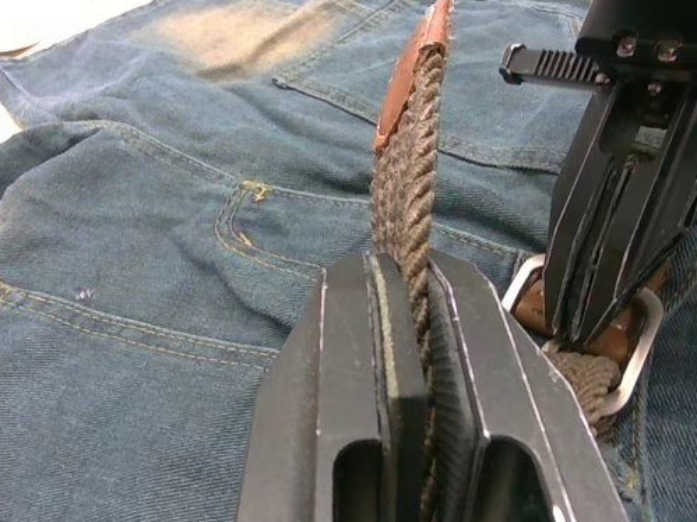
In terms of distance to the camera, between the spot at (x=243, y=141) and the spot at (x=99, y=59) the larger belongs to the spot at (x=99, y=59).
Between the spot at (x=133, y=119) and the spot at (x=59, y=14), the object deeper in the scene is the spot at (x=59, y=14).
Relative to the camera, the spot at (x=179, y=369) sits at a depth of 7.9 in.
